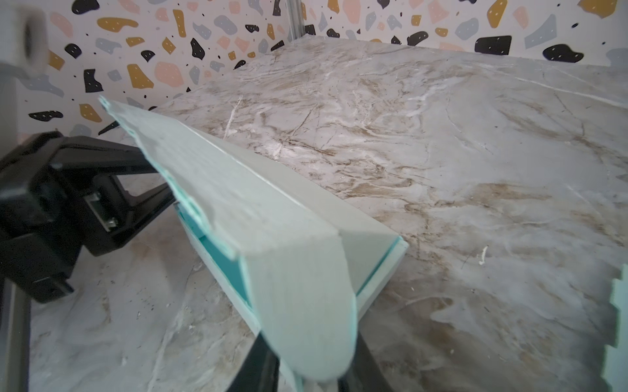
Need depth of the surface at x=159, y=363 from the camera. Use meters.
The surface at x=159, y=363 sits about 0.164 m away.

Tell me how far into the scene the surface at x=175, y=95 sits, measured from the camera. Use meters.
Roughly 0.567 m from the viewpoint.

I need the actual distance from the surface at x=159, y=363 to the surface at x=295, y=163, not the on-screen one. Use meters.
Straight line: 0.219 m.

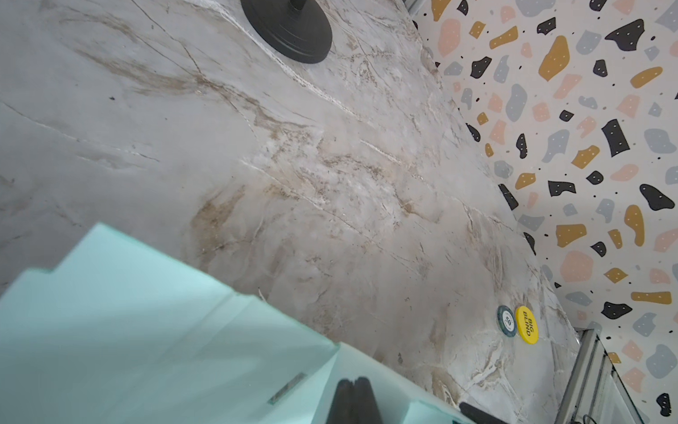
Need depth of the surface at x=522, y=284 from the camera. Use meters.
The surface at x=522, y=284 sits about 0.468 m away.

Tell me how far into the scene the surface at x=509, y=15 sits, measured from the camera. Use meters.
Roughly 0.553 m from the viewpoint.

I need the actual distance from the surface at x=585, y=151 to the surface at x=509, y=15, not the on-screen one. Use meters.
Straight line: 0.267 m.

